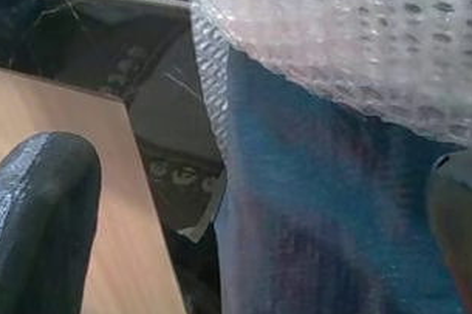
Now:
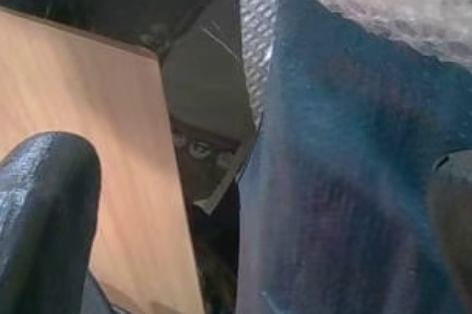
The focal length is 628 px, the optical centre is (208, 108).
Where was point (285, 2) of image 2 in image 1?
[232, 62]
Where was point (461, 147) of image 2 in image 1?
[416, 200]
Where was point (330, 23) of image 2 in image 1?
[276, 84]
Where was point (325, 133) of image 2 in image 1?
[285, 186]
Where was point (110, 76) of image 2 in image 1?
[80, 121]
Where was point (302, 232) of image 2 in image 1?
[274, 280]
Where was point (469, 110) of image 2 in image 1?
[419, 166]
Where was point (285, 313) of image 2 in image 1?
out of view
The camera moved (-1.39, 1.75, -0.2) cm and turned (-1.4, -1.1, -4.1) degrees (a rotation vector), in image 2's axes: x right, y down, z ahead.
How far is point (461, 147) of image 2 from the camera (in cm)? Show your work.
Match in image 1: (416, 200)
Lens distortion: small
Without the rotation = (416, 200) rotated by (1.4, 1.1, 4.1) degrees = (422, 200)
Shift in y = 200 - 147 = 53 px
Pixels from centre = 200 - 108 = 92 px
Depth = (focal length * move down - pixels from centre * move ahead) / shift = (628 * 1.75 - 92 * (-0.2)) / 53 = (1099 - (-18.4)) / 53 = 1117.4 / 53 = 21.1 cm
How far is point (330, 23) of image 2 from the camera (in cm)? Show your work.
Match in image 1: (276, 84)
Lens distortion: small
Without the rotation = (276, 84) rotated by (1.4, 1.1, 4.1) degrees = (290, 74)
Shift in y = 74 - 23 = 51 px
Pixels from centre = 74 - 108 = -34 px
Depth = (focal length * move down - pixels from centre * move ahead) / shift = (628 * 1.75 - (-34) * (-0.2)) / 51 = (1099 - 6.8) / 51 = 1092.2 / 51 = 21.4 cm
